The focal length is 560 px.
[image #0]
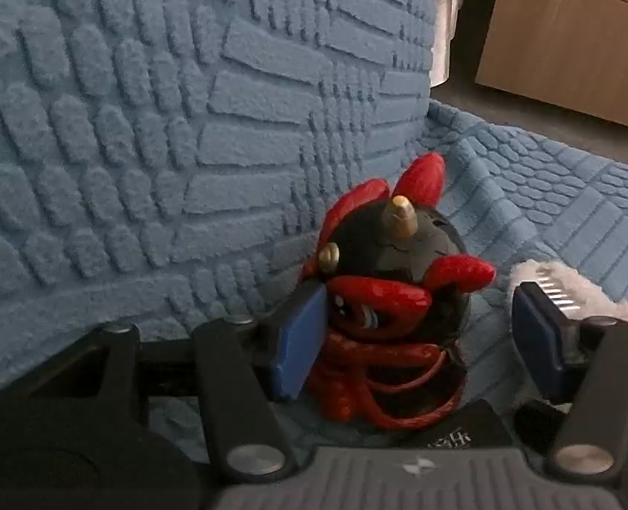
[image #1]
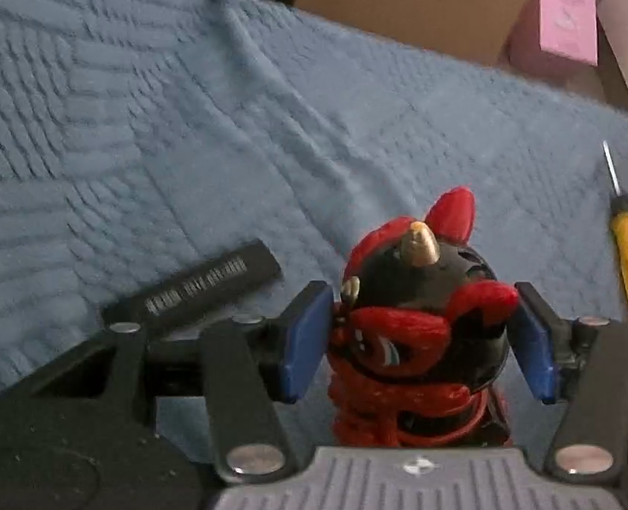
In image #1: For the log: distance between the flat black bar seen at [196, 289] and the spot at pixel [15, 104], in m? It's about 0.109 meters.
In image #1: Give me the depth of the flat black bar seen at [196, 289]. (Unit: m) About 0.240 meters.
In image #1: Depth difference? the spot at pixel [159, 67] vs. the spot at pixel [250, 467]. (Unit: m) Around 0.246 meters deeper.
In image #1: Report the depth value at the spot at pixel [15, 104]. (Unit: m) The spot at pixel [15, 104] sits about 0.194 meters away.
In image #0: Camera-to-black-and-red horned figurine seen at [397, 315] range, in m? About 0.137 meters from the camera.
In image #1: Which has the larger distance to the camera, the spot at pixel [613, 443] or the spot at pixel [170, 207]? My answer is the spot at pixel [170, 207].
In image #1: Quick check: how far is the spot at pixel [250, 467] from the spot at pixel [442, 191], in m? Estimated: 0.261 meters.
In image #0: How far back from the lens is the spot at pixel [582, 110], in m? 0.870 meters from the camera.
